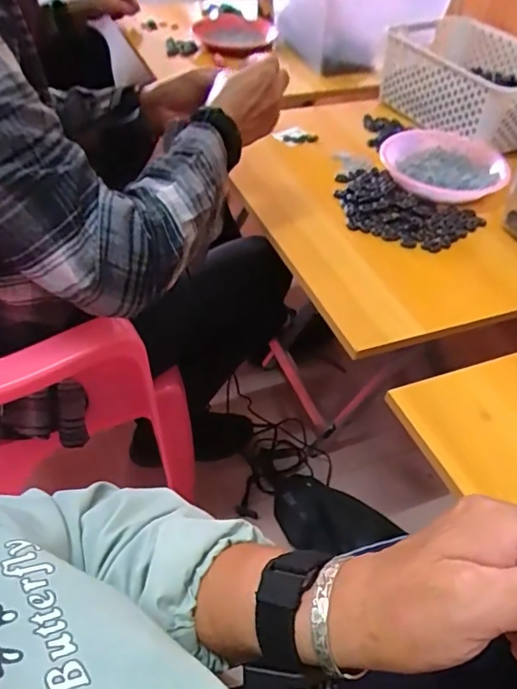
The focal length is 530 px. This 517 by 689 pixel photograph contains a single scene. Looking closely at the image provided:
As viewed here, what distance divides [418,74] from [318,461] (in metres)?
0.728

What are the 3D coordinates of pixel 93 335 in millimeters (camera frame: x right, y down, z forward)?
(-183, -7, 588)

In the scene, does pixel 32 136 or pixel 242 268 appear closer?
pixel 32 136

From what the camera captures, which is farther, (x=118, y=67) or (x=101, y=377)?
(x=118, y=67)

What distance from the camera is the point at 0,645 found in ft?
0.574

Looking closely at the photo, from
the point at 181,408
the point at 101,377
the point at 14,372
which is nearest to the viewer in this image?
the point at 14,372

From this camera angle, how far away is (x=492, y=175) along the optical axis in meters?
0.866

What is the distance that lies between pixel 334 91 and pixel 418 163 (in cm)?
35.3

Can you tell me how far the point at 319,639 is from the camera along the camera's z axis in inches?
8.37

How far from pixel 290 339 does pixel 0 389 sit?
77.2 cm

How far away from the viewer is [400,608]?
7.55 inches

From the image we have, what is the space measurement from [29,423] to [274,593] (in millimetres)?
496

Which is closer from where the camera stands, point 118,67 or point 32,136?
point 32,136

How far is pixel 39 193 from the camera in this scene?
0.429m

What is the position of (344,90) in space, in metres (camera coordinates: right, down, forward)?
(0.176, -0.507, 1.180)

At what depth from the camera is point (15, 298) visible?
0.540 meters

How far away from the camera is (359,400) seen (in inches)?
41.34

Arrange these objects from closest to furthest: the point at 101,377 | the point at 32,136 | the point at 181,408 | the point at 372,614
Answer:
1. the point at 372,614
2. the point at 32,136
3. the point at 101,377
4. the point at 181,408

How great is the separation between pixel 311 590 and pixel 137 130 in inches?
24.74

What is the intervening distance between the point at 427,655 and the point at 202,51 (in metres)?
1.286

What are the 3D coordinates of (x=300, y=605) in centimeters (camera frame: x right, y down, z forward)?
(1.9, 11.9, 22.4)

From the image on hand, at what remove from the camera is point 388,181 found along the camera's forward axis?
0.876 m

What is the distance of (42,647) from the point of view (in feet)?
0.584
